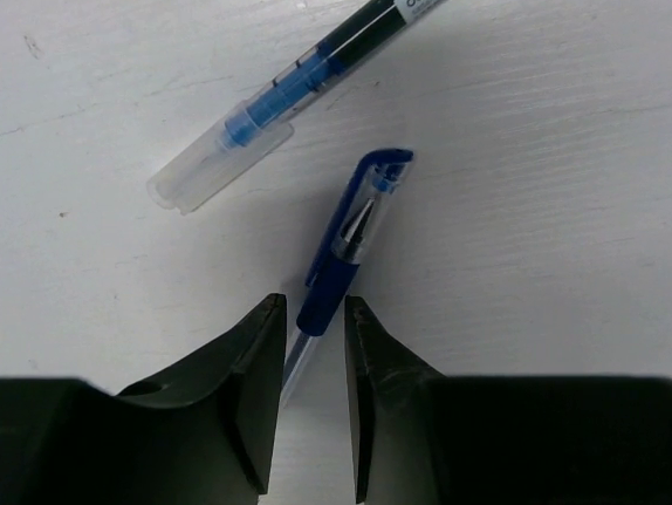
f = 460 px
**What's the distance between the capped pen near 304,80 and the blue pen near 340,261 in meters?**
0.05 meters

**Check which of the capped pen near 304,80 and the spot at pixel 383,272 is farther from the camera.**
The spot at pixel 383,272

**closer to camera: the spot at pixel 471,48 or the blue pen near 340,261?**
The spot at pixel 471,48

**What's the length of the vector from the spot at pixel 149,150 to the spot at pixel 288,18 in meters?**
0.06 meters

